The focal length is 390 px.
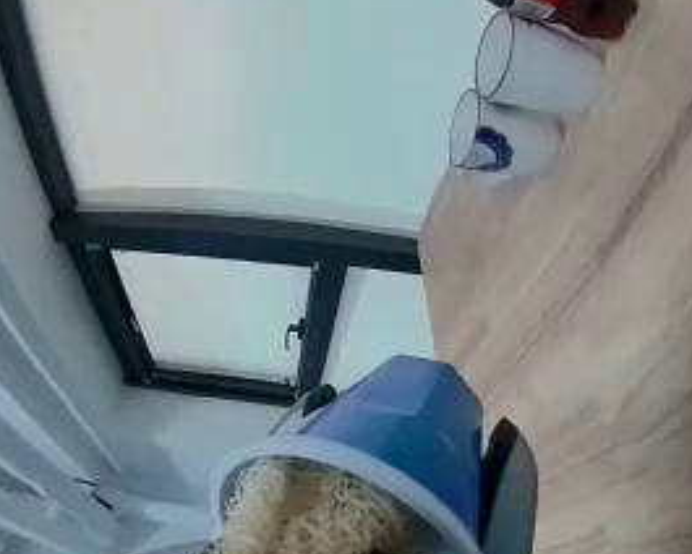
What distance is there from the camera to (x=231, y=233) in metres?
1.086

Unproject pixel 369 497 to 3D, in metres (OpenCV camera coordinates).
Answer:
(0.006, 0.043, 0.071)

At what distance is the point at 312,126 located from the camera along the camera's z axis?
3.232 ft

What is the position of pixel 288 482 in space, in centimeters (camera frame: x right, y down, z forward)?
(-1.3, 5.0, 8.8)

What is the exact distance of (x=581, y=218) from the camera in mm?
335

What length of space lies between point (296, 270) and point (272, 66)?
0.619m

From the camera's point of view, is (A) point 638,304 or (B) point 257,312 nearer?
(A) point 638,304

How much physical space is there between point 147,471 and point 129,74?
1974 mm

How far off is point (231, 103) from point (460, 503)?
1030mm

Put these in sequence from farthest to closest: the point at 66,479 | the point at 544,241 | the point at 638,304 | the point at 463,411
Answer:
the point at 66,479
the point at 544,241
the point at 638,304
the point at 463,411

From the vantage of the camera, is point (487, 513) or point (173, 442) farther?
point (173, 442)

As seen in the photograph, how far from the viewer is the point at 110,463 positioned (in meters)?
1.813

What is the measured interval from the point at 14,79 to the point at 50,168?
10.77 inches

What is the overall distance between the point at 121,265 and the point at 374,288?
874 mm

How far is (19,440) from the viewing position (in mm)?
1058

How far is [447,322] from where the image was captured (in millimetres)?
610

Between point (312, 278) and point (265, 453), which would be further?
point (312, 278)

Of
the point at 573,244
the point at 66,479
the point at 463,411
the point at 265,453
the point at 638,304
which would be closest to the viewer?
the point at 265,453

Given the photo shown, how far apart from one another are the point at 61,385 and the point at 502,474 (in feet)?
5.415

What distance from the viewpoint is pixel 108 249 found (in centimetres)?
113.8

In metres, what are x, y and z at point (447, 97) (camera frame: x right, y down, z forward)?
(0.248, -0.428, 0.938)

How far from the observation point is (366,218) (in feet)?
3.866

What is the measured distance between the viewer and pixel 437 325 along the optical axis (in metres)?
0.652
